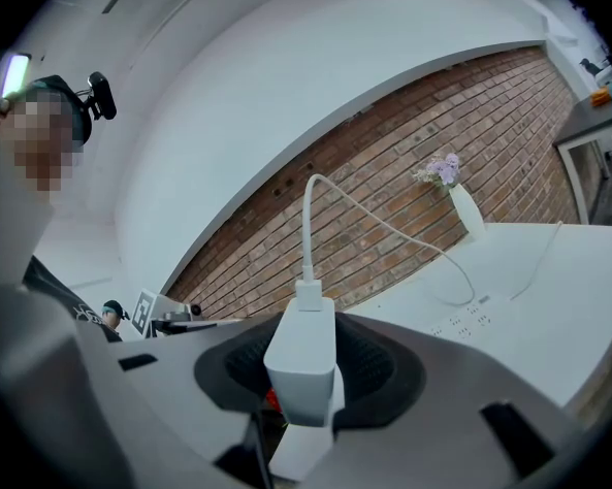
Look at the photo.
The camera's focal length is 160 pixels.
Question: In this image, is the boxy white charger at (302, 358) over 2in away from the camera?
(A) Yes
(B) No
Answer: A

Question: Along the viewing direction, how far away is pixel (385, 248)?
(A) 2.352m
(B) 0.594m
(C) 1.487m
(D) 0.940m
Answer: B

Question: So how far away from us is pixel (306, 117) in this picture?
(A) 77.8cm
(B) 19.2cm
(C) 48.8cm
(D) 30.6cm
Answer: C

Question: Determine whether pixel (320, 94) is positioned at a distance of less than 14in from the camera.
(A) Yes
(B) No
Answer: B

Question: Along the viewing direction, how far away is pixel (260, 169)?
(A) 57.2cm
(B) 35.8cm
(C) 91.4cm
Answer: A

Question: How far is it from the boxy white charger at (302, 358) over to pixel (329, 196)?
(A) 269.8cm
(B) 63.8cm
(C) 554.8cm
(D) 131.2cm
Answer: B

